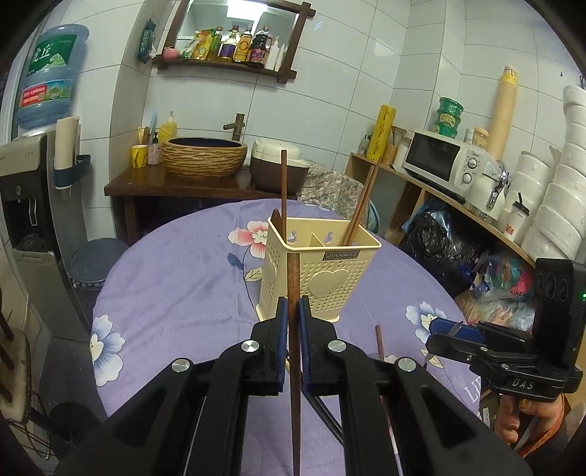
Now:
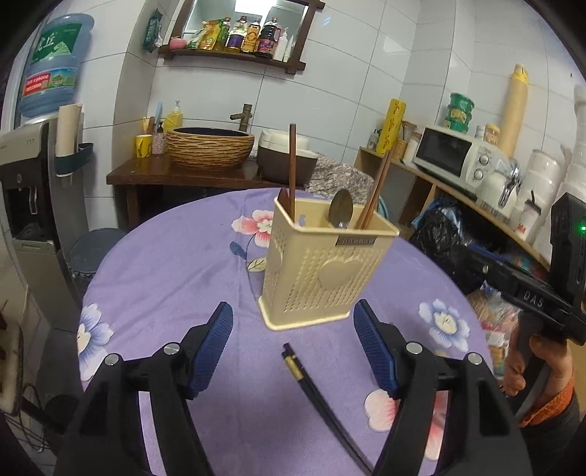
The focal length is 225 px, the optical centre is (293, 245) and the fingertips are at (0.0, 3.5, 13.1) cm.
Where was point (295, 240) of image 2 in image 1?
[286, 257]
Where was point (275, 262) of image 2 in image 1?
[270, 274]
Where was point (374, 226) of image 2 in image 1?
[358, 239]
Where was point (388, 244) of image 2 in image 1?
[371, 255]
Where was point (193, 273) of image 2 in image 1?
[196, 283]
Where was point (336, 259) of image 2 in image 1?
[324, 270]
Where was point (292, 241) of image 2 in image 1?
[284, 257]
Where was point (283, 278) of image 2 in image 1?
[277, 289]
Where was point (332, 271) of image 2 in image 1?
[320, 282]
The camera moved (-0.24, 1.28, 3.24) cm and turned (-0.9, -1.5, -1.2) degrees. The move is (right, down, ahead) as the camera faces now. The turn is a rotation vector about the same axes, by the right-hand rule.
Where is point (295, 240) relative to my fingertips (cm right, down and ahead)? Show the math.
Match in image 1: (286, 257)
Lens distortion: small
Without the rotation = (286, 257) rotated by (0.9, 1.5, 1.2) degrees = (292, 253)
Parallax in y = 253 - 240 = 13 px
Pixels from centre = 253 - 245 = 8 px
Depth = (focal length · move down - pixels from centre · move ahead) / parallax = (225 · 1.28 - 8 · 3.24) / 13 = (288 - 25.92) / 13 = 262.08 / 13 = 20.2 cm
Right of the camera = (x - centre x) · depth / focal length = (295 - 293) · 20.2 / 225 = 0.2 cm
Down from the camera = (y - centre y) · depth / focal length = (240 - 245) · 20.2 / 225 = -0.4 cm
From the fingertips = (right, down, depth) - fingertips = (0.2, -0.4, 20.2) - (0.0, 3.5, 13.1) = (0.2, -3.9, 7.1) cm
Between the fingers? no
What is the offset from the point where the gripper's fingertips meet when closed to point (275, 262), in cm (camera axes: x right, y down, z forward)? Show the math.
Match in image 1: (270, 274)
Lens distortion: small
Without the rotation = (270, 274) rotated by (0.9, 1.5, 1.2) degrees = (275, 270)
Parallax in y = 270 - 262 = 8 px, too small to triangulate
Depth ≈ 24.6 cm
Right of the camera = (x - centre x) · depth / focal length = (275 - 293) · 24.6 / 225 = -2.0 cm
Down from the camera = (y - centre y) · depth / focal length = (262 - 245) · 24.6 / 225 = 1.9 cm
From the fingertips = (right, down, depth) - fingertips = (-2.0, 1.9, 24.6) - (0.0, 3.5, 13.1) = (-2.0, -1.6, 11.5) cm
Between the fingers? no
